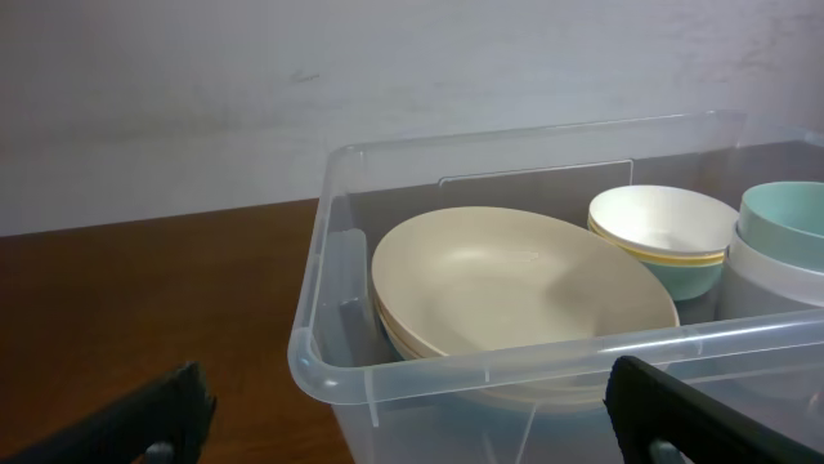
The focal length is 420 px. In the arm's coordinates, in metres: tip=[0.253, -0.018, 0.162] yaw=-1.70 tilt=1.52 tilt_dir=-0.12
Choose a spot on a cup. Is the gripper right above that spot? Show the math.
Cup: at (786, 245)
Going straight down, the gripper lands: below the picture
Error right in the picture ≈ 0.197 m
Error up in the picture ≈ 0.125 m
Picture right, in the arm's axes = (cos(yaw), sin(yaw)) = (cos(-1.70), sin(-1.70)) = (-0.129, -0.992)
Picture up, in the arm's axes = (-sin(yaw), cos(yaw)) = (0.992, -0.129)
Move = error right × picture right + error up × picture up = 0.197 × (-0.129, -0.992) + 0.125 × (0.992, -0.129) = (0.099, -0.212) m
Target = tip + move = (0.253, -0.018) + (0.099, -0.212) = (0.352, -0.230) m
Length of the move = √(0.099² + (-0.212)²) = 0.234 m
Lined up (within 0.02 m)? 0.234 ≥ 0.02, so no
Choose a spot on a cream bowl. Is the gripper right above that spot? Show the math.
Cream bowl: at (515, 290)
Going straight down, the gripper lands: below the picture
Error right in the picture ≈ 0.077 m
Error up in the picture ≈ 0.218 m
Picture right, in the arm's axes = (cos(yaw), sin(yaw)) = (cos(-1.70), sin(-1.70)) = (-0.129, -0.992)
Picture up, in the arm's axes = (-sin(yaw), cos(yaw)) = (0.992, -0.129)
Move = error right × picture right + error up × picture up = 0.077 × (-0.129, -0.992) + 0.218 × (0.992, -0.129) = (0.206, -0.105) m
Target = tip + move = (0.253, -0.018) + (0.206, -0.105) = (0.459, -0.123) m
Length of the move = √(0.206² + (-0.105)²) = 0.231 m
Lined up (within 0.02 m)? 0.231 ≥ 0.02, so no
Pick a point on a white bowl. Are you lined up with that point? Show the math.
White bowl: at (659, 223)
Going straight down, the gripper lands: below the picture
Error right in the picture ≈ 0.230 m
Error up in the picture ≈ 0.289 m
Picture right, in the arm's axes = (cos(yaw), sin(yaw)) = (cos(-1.70), sin(-1.70)) = (-0.129, -0.992)
Picture up, in the arm's axes = (-sin(yaw), cos(yaw)) = (0.992, -0.129)
Move = error right × picture right + error up × picture up = 0.230 × (-0.129, -0.992) + 0.289 × (0.992, -0.129) = (0.257, -0.265) m
Target = tip + move = (0.253, -0.018) + (0.257, -0.265) = (0.510, -0.283) m
Length of the move = √(0.257² + (-0.265)²) = 0.369 m
Lined up (within 0.02 m)? 0.369 ≥ 0.02, so no
